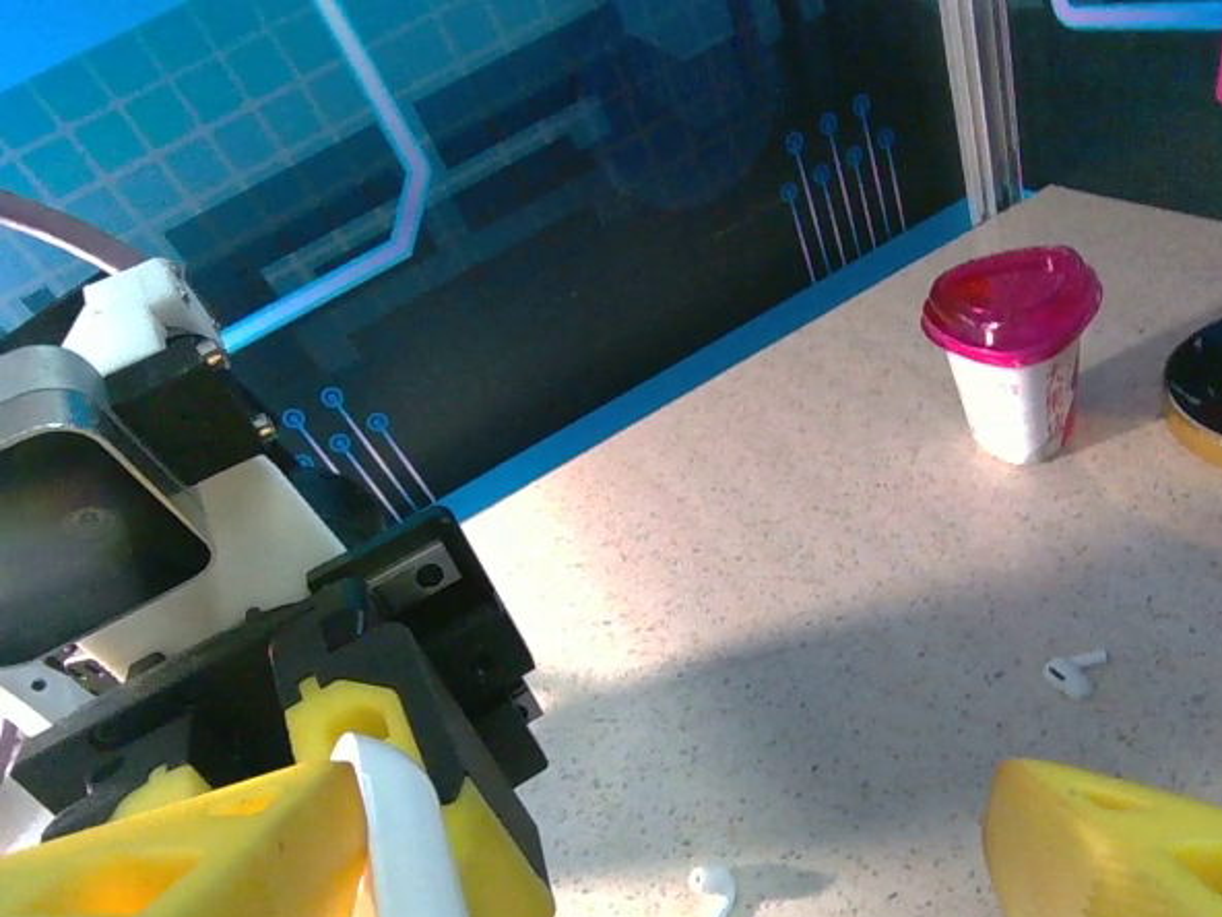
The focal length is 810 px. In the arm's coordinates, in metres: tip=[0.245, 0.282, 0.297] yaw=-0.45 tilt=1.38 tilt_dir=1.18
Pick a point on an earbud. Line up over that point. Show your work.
Earbud: at (1066, 672)
Going straight down, the gripper lands: below the image
Gap right in the image ≈ 0.107 m
Gap up in the image ≈ 0.202 m
Image right, in the arm's axes = (cos(yaw), sin(yaw)) = (cos(-0.45), sin(-0.45)) = (0.900, -0.435)
Image up, in the arm's axes = (-sin(yaw), cos(yaw)) = (0.435, 0.900)
Move = gap right × image right + gap up × image up = 0.107 × (0.900, -0.435) + 0.202 × (0.435, 0.900) = (0.184, 0.135) m
Goal = tip + move = (0.245, 0.282) + (0.184, 0.135) = (0.429, 0.417) m
Distance to move = √(0.184² + 0.135²) = 0.228 m
Already lined up (within 0.02 m)? 0.228 ≥ 0.02, so no
